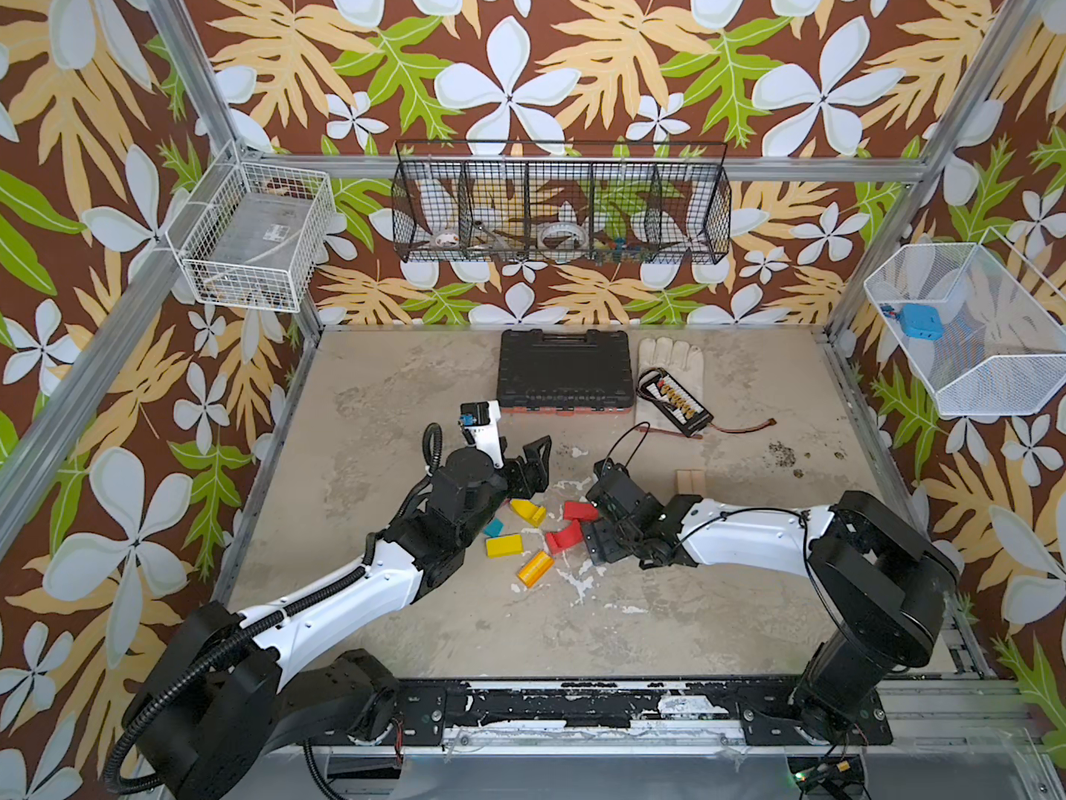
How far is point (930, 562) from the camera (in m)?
0.49
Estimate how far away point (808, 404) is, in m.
1.11
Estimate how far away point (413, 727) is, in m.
0.74
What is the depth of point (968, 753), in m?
0.73
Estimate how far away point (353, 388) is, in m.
1.12
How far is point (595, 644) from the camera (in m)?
0.82
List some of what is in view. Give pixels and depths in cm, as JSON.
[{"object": "white work glove", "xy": [684, 363], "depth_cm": 114.9}, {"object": "black wire basket", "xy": [482, 202], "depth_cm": 99.2}, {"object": "white tape roll", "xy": [551, 234], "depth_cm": 100.3}, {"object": "black plastic tool case", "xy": [591, 370], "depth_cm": 109.7}, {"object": "black base mounting rail", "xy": [423, 711], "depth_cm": 75.5}, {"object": "blue plastic object", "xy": [919, 321], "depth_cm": 87.5}]
